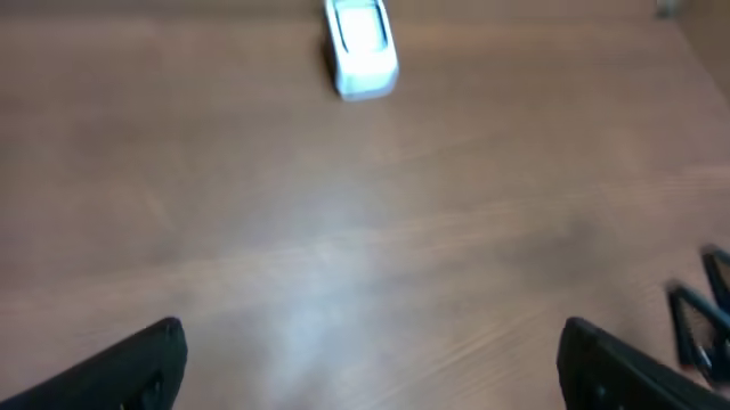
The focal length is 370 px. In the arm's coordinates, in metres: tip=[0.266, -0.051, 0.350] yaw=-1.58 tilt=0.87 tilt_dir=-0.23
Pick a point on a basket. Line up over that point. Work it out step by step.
Basket: pixel (713, 326)
Spot straight below the gripper: (284, 350)
Gap right in the image ~ 0.367 m
Gap up in the image ~ 0.022 m
Image right, in the arm's axes = (cos(yaw), sin(yaw)) = (cos(-1.58), sin(-1.58)) = (-0.009, -1.000)
Image up, in the arm's axes = (-sin(yaw), cos(yaw)) = (1.000, -0.009)
Move = gap right * image right + gap up * image up = 0.367 * (-0.009, -1.000) + 0.022 * (1.000, -0.009) = (0.019, -0.367) m
Target = tip + move = (0.266, -0.051) + (0.019, -0.367) = (0.285, -0.418) m
Length of the move = sqrt(0.019**2 + (-0.367)**2) = 0.367 m
Lined up already (within 0.02 m)? 0.367 >= 0.02, so no
